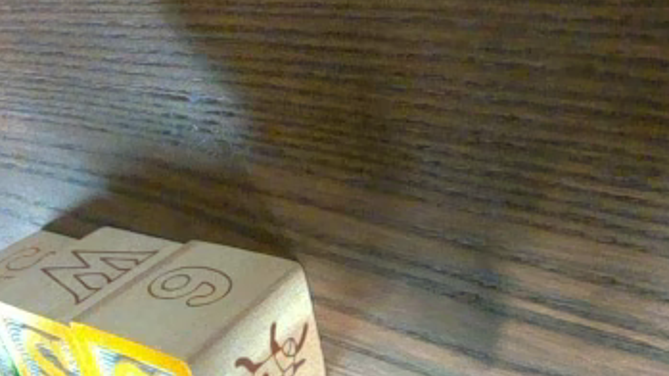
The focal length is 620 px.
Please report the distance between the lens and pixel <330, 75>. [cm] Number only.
9.9
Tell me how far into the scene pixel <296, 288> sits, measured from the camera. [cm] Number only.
12.1
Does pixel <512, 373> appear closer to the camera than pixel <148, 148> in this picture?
yes
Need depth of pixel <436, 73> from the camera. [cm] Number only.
8.8
